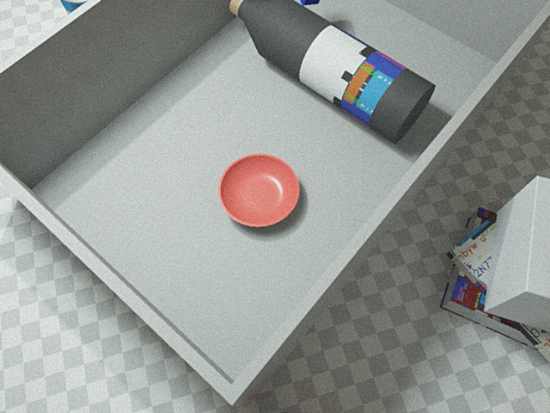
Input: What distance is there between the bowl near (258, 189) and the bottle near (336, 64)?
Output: 0.187 m.
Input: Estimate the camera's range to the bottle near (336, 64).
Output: 0.570 m.
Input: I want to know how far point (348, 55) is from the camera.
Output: 0.567 m.
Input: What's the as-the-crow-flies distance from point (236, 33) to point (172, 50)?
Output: 0.114 m.
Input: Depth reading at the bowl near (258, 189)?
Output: 0.583 m.
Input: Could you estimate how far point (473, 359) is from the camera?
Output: 0.501 m.
